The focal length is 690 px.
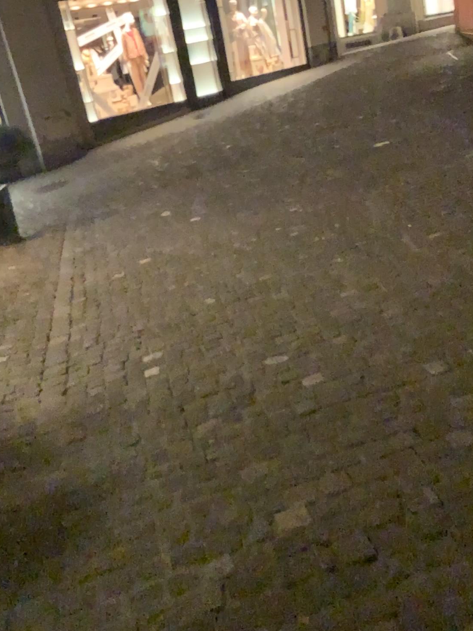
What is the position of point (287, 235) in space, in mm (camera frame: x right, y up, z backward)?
(364, 574, -4912)

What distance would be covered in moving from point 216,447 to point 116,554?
0.56m

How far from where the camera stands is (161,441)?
2.66m

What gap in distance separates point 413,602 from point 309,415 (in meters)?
0.98

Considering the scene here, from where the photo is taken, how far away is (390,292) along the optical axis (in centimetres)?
347

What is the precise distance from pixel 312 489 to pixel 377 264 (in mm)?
2059

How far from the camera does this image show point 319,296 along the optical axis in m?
3.67

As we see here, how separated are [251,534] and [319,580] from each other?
289mm

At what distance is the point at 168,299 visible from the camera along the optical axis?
431 cm

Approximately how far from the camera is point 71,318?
447 centimetres

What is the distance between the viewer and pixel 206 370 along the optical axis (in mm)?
3168

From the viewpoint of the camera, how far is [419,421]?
2312 millimetres

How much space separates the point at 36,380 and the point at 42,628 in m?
1.87

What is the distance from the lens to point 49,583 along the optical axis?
205cm

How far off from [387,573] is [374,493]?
0.33 meters

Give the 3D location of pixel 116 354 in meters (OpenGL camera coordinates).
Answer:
(-0.63, -0.20, -3.68)

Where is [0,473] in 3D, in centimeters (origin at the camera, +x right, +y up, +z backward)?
(-92, -61, -274)

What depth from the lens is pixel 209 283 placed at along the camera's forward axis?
4381 millimetres
